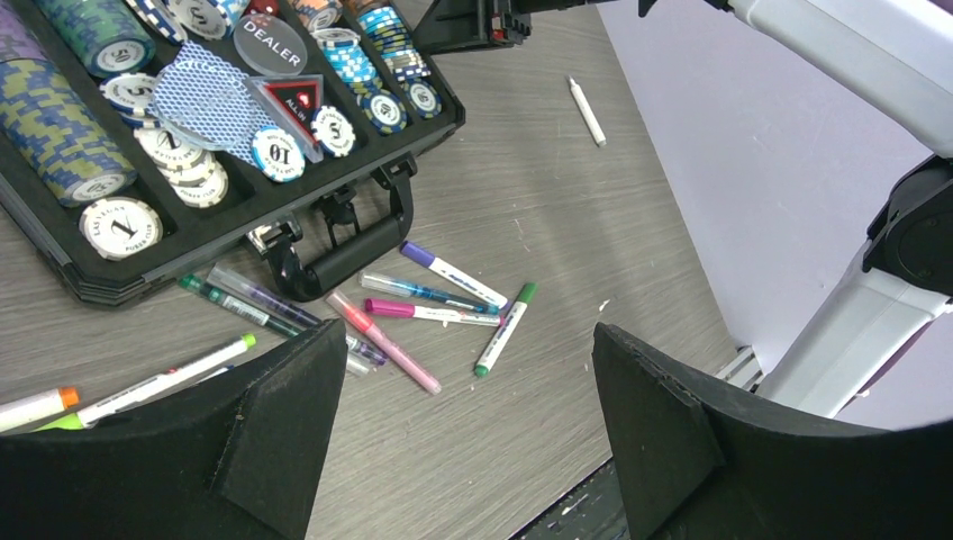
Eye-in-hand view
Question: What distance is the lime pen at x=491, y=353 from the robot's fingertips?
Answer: About 11.9 in straight-line.

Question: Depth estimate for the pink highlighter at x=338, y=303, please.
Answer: It's roughly 14.6 in from the lens.

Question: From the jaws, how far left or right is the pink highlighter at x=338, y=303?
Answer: 4.0 in left, roughly.

